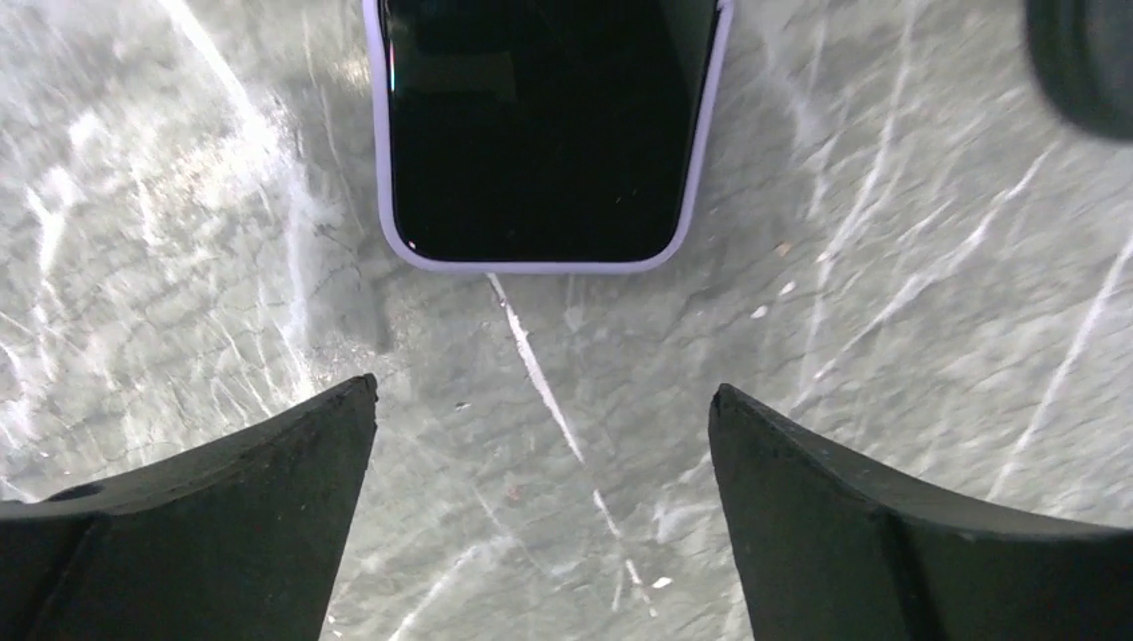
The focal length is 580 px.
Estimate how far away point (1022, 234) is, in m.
0.176
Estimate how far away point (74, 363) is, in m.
0.149
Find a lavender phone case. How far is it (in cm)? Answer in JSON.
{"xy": [382, 175], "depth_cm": 13.3}
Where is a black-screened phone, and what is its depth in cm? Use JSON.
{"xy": [541, 120], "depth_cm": 12.9}
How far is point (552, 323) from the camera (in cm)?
16.5
